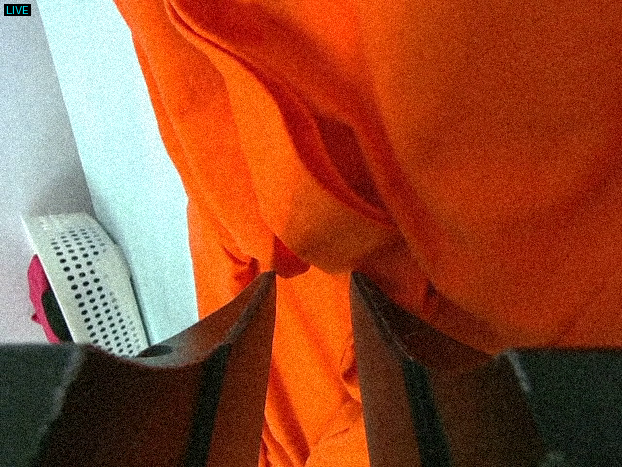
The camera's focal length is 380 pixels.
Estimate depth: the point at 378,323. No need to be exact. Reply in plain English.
The camera sees the point at 378,323 at a depth of 94mm.
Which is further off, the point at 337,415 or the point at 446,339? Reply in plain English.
Checking the point at 337,415 against the point at 446,339, the farther from the camera turns out to be the point at 337,415.
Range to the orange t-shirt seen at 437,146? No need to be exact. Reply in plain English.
From the viewpoint of this photo, the orange t-shirt seen at 437,146 is 94mm away.
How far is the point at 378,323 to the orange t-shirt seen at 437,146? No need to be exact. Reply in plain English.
The straight-line distance between the point at 378,323 and the orange t-shirt seen at 437,146 is 46mm.
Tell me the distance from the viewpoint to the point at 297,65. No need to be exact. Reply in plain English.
The point at 297,65 is at a depth of 123mm.
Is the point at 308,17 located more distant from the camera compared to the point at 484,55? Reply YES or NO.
YES
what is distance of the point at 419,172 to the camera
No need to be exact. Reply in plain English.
Looking through the camera, the point at 419,172 is about 100mm away.
